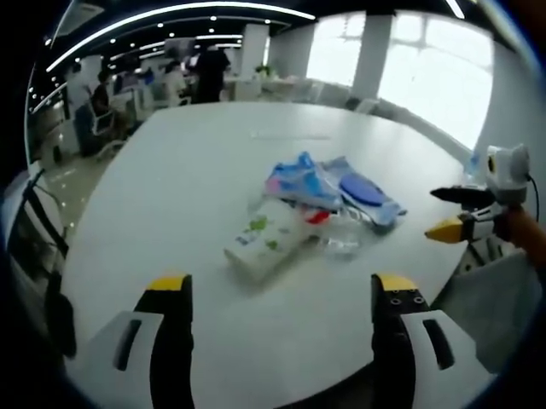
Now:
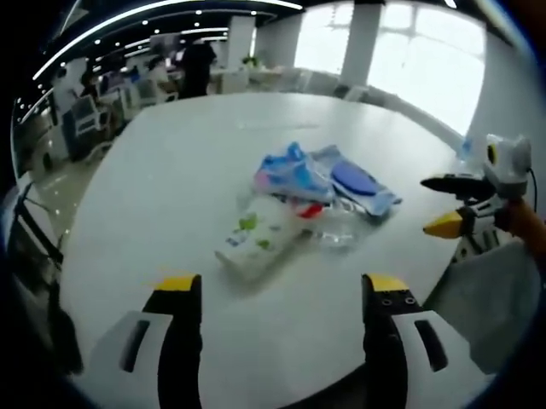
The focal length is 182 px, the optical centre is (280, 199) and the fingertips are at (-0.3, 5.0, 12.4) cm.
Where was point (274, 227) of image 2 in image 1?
[283, 229]
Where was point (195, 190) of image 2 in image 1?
[206, 192]
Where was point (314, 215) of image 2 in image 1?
[321, 221]
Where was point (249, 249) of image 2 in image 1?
[258, 248]
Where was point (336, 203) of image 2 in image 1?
[343, 211]
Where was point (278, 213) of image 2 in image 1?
[287, 217]
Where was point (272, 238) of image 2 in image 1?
[281, 239]
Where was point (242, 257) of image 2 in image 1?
[251, 256]
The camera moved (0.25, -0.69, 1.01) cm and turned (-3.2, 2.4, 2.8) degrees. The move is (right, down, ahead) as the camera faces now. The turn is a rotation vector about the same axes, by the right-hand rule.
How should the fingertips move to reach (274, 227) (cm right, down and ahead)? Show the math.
Same point in image 1: (283, 229)
Lens distortion: small
Corrected for the turn = (283, 229) rotated by (3.2, -2.4, -2.8) degrees = (277, 219)
Disparity in y = 219 - 227 = -8 px, too small to triangulate
Estimated depth ~ 18.4 cm
Right of the camera = (x - centre x) * depth / focal length = (274 - 280) * 18.4 / 182 = -0.6 cm
Down from the camera = (y - centre y) * depth / focal length = (227 - 199) * 18.4 / 182 = 2.8 cm
Offset = (right, down, depth) - fingertips = (-0.6, 2.8, 18.4) - (-0.3, 5.0, 12.4) = (-0.3, -2.2, 6.0) cm
Would the fingertips close on that exact spot? no
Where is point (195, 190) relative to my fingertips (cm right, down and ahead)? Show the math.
Same point in image 1: (206, 192)
Lens distortion: small
Corrected for the turn = (206, 192) rotated by (3.2, -2.4, -2.8) degrees = (196, 185)
Disparity in y = 185 - 190 = -5 px, too small to triangulate
Estimated depth ~ 29.3 cm
Right of the camera ~ -14.8 cm
Down from the camera ~ -1.6 cm
Offset = (right, down, depth) - fingertips = (-14.8, -1.6, 29.3) - (-0.3, 5.0, 12.4) = (-14.5, -6.6, 16.9) cm
Would the fingertips close on that exact spot? no
